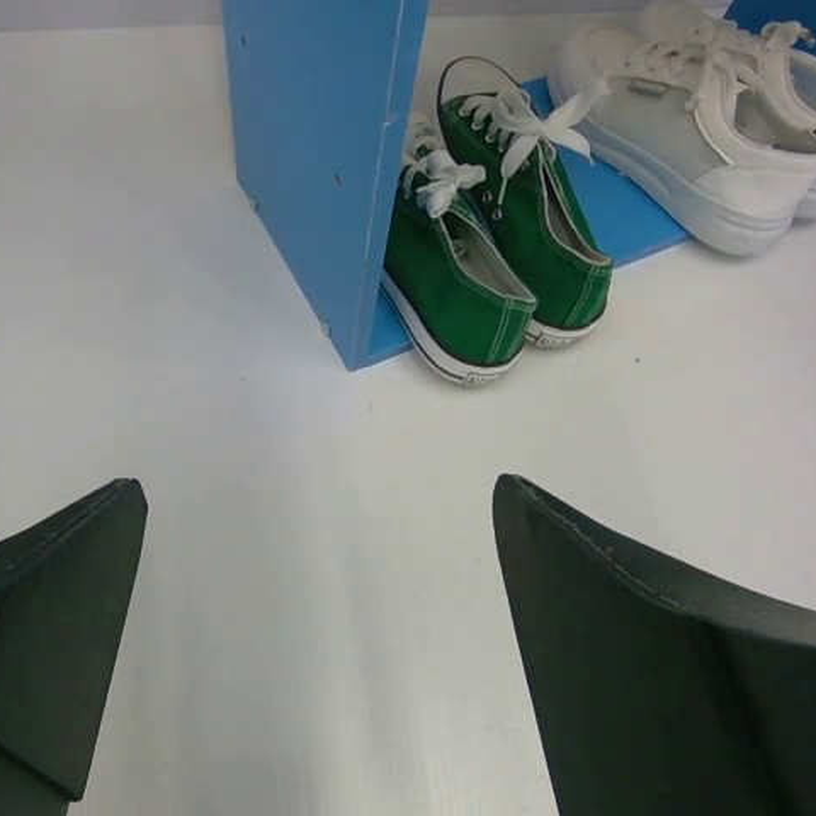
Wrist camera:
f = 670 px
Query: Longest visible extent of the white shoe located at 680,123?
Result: That's around 8.9 in.
